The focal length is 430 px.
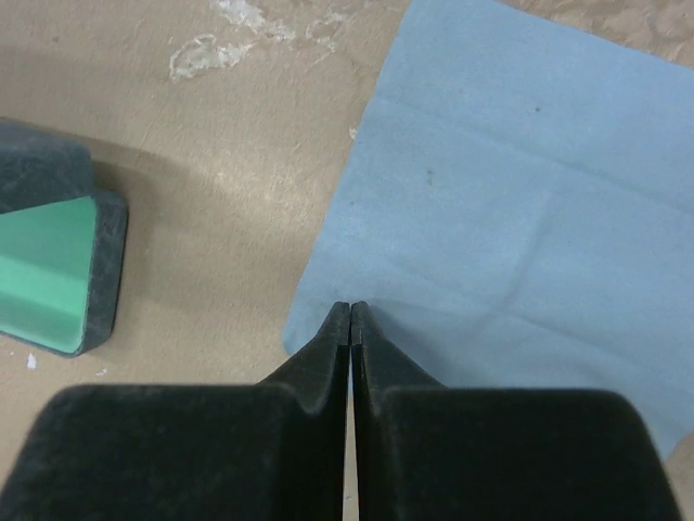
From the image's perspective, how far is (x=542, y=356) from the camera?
0.143 meters

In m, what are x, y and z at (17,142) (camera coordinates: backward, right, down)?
(-0.124, -0.099, -0.036)

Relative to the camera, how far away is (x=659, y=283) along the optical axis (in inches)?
5.17

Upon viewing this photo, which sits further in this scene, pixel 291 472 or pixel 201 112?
pixel 201 112

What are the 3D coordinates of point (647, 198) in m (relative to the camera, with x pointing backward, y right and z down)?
(-0.129, 0.090, -0.021)

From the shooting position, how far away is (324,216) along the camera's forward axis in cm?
15.2

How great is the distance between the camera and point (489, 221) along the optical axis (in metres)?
0.140

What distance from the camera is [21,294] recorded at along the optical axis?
0.183 metres

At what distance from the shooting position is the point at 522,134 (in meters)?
0.135

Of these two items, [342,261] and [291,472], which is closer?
[291,472]

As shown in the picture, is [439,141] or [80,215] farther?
[80,215]

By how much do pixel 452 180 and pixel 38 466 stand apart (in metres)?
0.131

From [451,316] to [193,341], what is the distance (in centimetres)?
10.2

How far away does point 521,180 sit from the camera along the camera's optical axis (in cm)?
13.6

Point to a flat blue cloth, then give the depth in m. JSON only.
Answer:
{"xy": [521, 195], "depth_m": 0.137}

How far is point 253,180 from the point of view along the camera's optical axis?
0.156 m

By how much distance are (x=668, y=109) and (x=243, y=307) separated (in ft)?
0.507

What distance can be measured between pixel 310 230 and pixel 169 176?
0.060m
